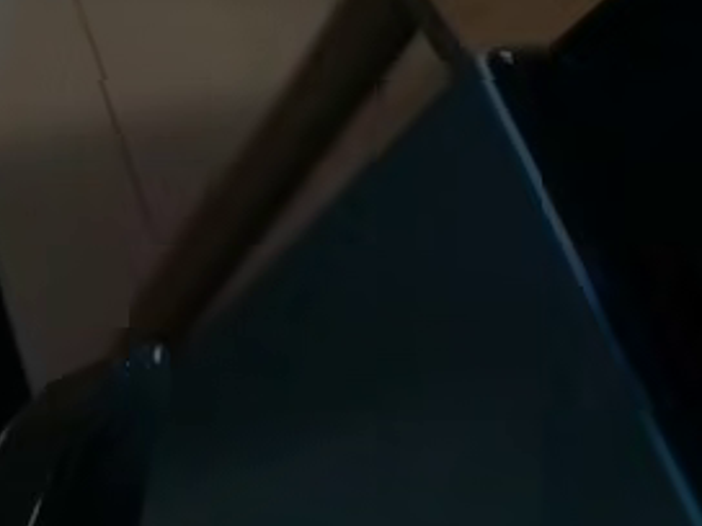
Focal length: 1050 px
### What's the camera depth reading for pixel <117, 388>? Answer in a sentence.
From the lens, pixel <117, 388> is about 95 mm away.

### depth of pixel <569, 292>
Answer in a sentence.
Pixel <569, 292> has a depth from the camera of 187 mm.

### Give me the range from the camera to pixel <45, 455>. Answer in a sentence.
The distance from the camera to pixel <45, 455> is 84 mm.

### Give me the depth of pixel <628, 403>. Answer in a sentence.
From the lens, pixel <628, 403> is about 177 mm away.

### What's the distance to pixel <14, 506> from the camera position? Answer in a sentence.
The estimated depth of pixel <14, 506> from the camera is 80 mm.

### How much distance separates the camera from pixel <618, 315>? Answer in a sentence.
The estimated depth of pixel <618, 315> from the camera is 180 mm.

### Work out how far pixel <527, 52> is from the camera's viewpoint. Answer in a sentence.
Pixel <527, 52> is at a depth of 206 mm.

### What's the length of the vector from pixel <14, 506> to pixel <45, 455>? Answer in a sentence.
From pixel <14, 506> to pixel <45, 455> it is 6 mm.

